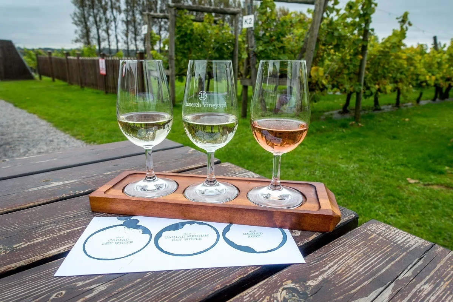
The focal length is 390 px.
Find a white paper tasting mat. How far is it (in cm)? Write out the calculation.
Position in the image: (174, 245)
Endpoints: (69, 252), (294, 243)
Span in the image = √((294 - 69)² + (252 - 243)²) = 225 px
Physical span ≈ 23.5 cm
Distance = focal length × physical span / span in the image = 390 × 23.5 / 225 = 40.7 cm
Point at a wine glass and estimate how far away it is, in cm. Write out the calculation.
Position in the image: (279, 124)
Endpoints: (275, 207), (282, 61)
Span in the image = √((282 - 275)² + (207 - 61)²) = 146 px
Physical span ≈ 16.3 cm
Distance = focal length × physical span / span in the image = 390 × 16.3 / 146 = 43.5 cm
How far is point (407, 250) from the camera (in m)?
0.403
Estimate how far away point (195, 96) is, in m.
0.435
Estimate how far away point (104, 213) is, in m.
0.439
